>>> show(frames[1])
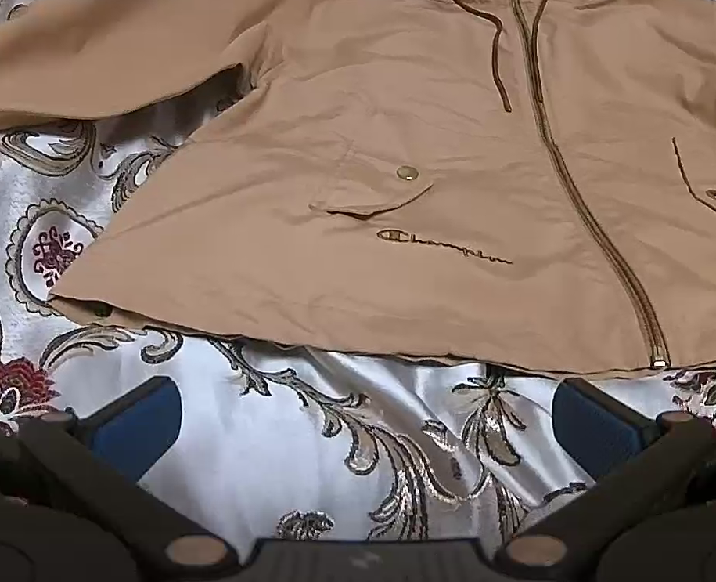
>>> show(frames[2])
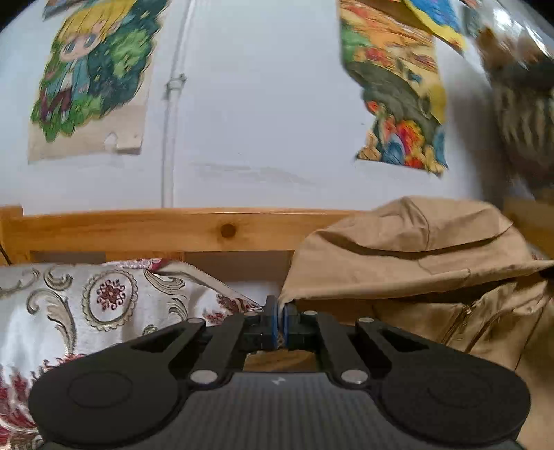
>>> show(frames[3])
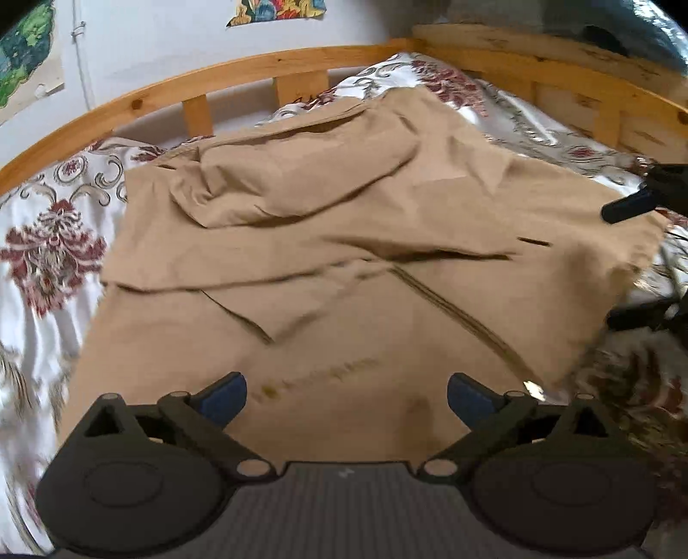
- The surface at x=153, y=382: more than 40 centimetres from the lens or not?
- nope
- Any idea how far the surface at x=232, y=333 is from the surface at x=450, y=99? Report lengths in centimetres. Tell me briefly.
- Estimated: 47.5 centimetres.
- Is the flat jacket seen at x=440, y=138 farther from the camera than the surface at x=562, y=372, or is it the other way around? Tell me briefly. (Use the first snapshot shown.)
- The flat jacket seen at x=440, y=138 is further.
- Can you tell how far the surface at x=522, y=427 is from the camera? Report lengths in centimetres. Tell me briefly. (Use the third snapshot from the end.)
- 23.8 centimetres.
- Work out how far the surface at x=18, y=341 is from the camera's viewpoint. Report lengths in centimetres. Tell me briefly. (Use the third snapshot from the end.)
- I'd estimate 25.1 centimetres.
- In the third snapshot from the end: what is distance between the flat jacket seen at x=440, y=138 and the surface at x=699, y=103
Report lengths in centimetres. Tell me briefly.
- I'd say 26.8 centimetres.
